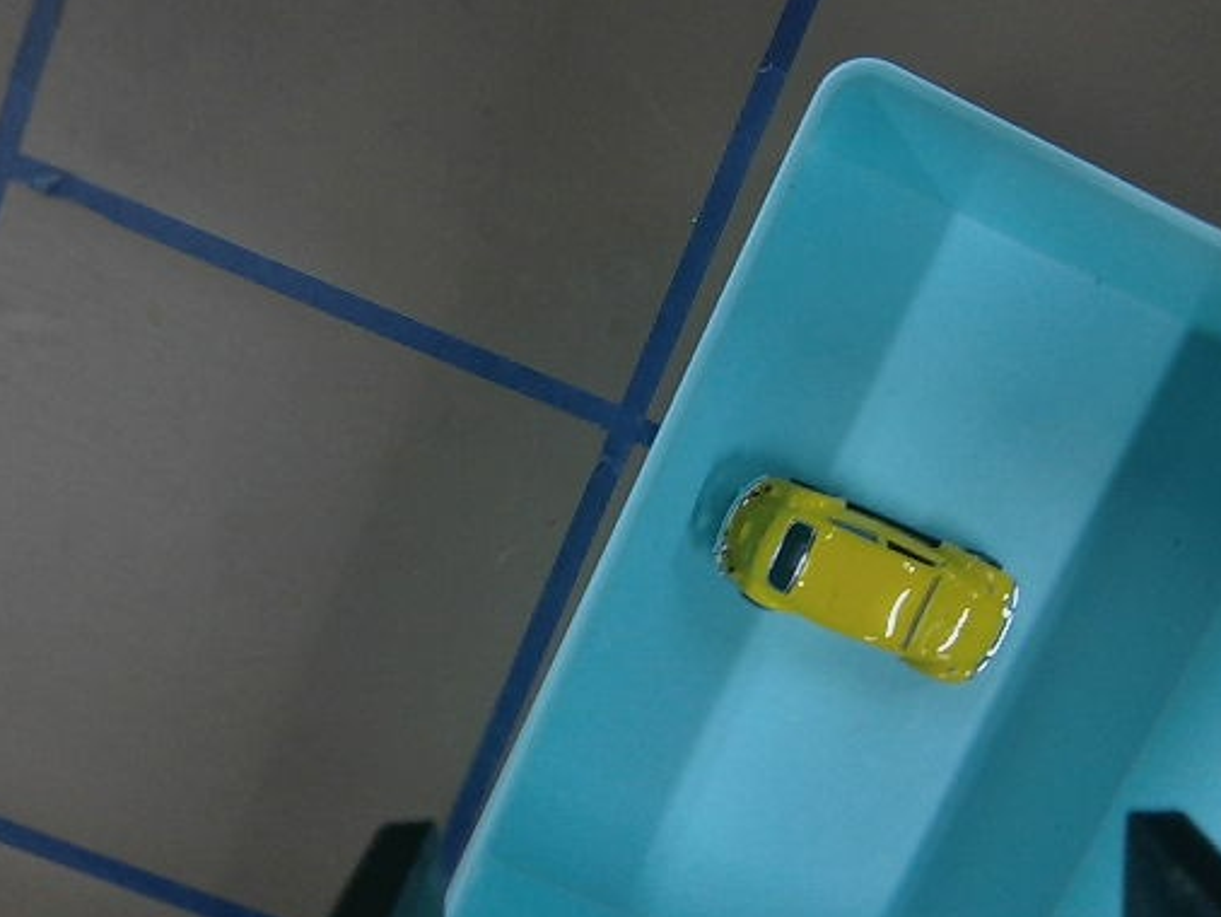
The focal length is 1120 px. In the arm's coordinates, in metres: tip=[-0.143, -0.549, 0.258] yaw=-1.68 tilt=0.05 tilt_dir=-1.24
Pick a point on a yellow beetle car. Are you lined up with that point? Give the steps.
Yellow beetle car: at (809, 553)
Going straight down, the gripper lands at: (697, 532)
Gap right in the image: about 0.036 m
Gap up in the image: about -0.002 m
Image right, in the arm's axes = (cos(yaw), sin(yaw)) = (cos(-1.68), sin(-1.68)) = (-0.109, -0.994)
Image up, in the arm's axes = (-sin(yaw), cos(yaw)) = (0.994, -0.109)
Move = gap right * image right + gap up * image up = 0.036 * (-0.109, -0.994) + (-0.002) * (0.994, -0.109) = (-0.006, -0.036) m
New position = tip + move = (-0.143, -0.549) + (-0.006, -0.036) = (-0.149, -0.585) m
Distance to move = sqrt((-0.006)^2 + (-0.036)^2) = 0.036 m
Lined up (within 0.02 m)? 0.036 >= 0.02, so no
